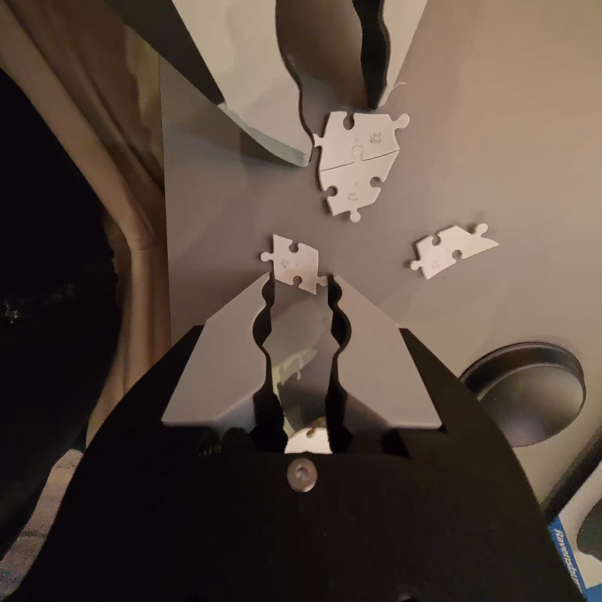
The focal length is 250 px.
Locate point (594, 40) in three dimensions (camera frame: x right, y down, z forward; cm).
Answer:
(13.1, -11.6, 11.3)

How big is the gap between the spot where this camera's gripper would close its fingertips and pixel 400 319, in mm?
71

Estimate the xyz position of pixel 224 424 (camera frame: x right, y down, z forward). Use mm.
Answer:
(-19, 31, 64)

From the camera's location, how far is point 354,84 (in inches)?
4.71

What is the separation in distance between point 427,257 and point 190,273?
142 millimetres

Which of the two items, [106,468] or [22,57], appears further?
[22,57]

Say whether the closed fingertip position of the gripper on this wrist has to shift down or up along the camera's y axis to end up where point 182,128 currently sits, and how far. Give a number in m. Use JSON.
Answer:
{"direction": "up", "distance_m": 0.071}

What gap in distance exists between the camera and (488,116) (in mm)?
124

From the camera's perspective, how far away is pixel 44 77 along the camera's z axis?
133mm

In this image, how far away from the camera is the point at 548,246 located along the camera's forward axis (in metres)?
0.15

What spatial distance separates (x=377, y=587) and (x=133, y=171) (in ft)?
0.73

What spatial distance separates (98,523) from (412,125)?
176 millimetres

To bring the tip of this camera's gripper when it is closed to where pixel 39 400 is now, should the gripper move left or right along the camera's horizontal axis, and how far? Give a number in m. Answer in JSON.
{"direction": "left", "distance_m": 0.136}

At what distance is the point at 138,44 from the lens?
133 mm

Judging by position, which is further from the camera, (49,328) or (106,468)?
(49,328)

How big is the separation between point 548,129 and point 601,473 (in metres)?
0.24

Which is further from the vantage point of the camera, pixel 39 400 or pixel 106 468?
pixel 39 400

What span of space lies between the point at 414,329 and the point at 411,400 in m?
0.11

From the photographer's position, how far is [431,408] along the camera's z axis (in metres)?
0.07

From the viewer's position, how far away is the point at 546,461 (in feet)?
0.69

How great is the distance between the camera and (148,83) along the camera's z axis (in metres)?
0.14

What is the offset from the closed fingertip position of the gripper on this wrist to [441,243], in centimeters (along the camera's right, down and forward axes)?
(8.0, -1.8, -0.8)

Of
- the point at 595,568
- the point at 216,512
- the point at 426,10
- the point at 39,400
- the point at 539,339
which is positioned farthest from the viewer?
the point at 595,568

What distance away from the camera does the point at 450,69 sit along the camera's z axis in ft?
0.38

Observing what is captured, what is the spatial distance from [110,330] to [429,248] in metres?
0.22

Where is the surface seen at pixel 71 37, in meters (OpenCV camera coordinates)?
(-0.122, -0.140, 0.134)

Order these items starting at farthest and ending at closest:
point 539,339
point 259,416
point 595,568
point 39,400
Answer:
point 595,568, point 539,339, point 39,400, point 259,416
